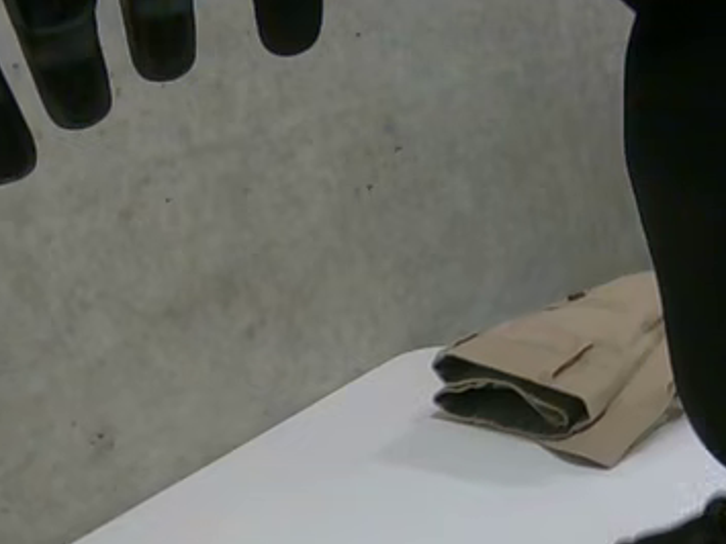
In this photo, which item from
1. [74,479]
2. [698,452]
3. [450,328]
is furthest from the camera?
[450,328]

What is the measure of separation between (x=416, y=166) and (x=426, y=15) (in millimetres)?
200

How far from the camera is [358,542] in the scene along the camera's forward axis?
0.559 meters

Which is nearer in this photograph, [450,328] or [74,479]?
[74,479]

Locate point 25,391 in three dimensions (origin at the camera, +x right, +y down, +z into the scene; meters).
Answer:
(-0.289, 0.102, 0.664)

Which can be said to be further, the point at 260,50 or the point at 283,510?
the point at 260,50

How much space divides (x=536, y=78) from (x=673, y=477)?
0.842 metres

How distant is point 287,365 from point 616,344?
1.247 ft

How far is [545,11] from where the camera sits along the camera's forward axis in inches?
50.89

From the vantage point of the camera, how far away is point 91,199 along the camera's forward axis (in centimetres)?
72.2

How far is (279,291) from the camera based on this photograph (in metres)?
0.877

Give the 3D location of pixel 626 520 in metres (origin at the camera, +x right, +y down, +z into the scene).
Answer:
(0.170, 0.160, 0.512)

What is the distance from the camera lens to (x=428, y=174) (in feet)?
3.531

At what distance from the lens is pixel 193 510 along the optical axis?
0.688 m

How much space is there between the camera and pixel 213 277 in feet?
2.677

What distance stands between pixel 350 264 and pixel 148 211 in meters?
0.279

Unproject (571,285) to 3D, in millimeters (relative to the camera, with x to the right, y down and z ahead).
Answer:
(336, 24, 1326)

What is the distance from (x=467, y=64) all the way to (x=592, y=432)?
0.676 m

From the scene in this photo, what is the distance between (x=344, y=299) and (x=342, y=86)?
24.8 centimetres

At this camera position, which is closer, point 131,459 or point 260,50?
point 131,459

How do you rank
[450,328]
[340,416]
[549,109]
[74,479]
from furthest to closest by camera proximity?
[549,109], [450,328], [340,416], [74,479]

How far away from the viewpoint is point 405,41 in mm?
1053

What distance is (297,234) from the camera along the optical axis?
902 millimetres
